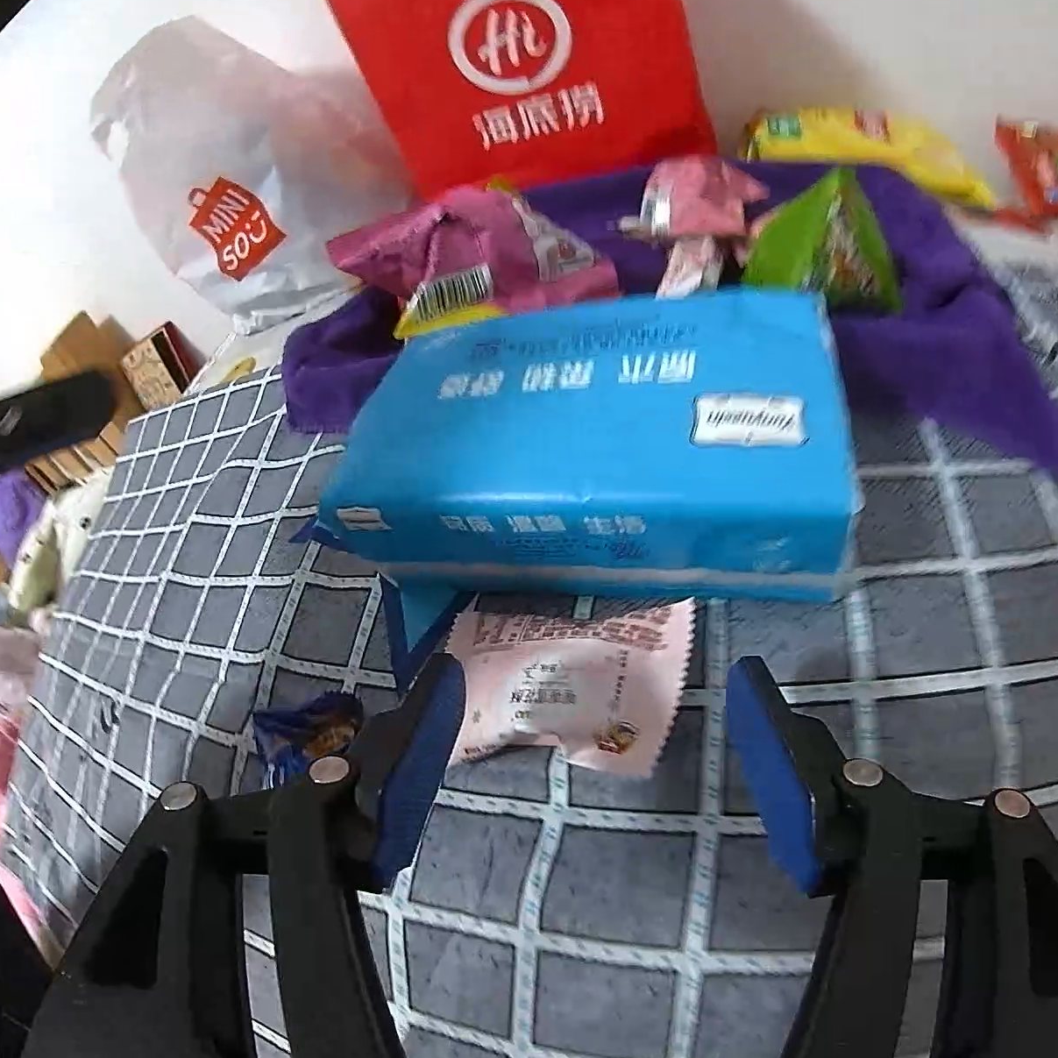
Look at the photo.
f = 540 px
> Can I get the width of the blue tissue pack at pixel x=651, y=447? Report lengths in millimeters. Just the number.
93
> Which is at a greater distance from the camera, the green packet at pixel x=821, y=241 or the pink packet at pixel x=592, y=688?
green packet
> Depth reading at the purple towel at pixel x=947, y=359? Report lengths in millimeters. Just the number.
157
> Distance of the blue tissue pack at pixel x=651, y=447 from the lens? Report lengths in millimeters. Just the number.
129
